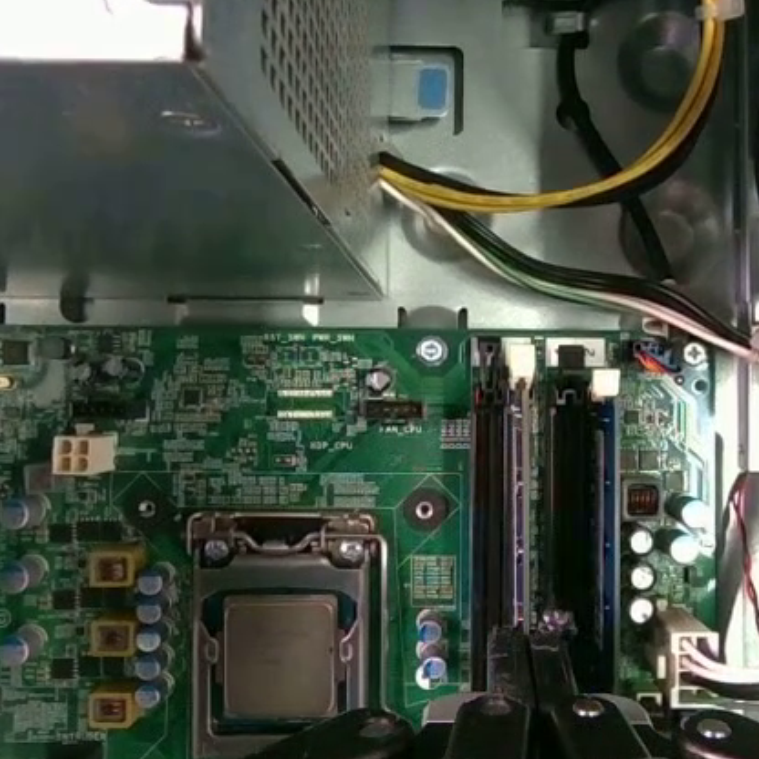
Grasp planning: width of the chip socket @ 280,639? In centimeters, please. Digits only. 3
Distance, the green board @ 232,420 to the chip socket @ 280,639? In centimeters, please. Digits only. 6
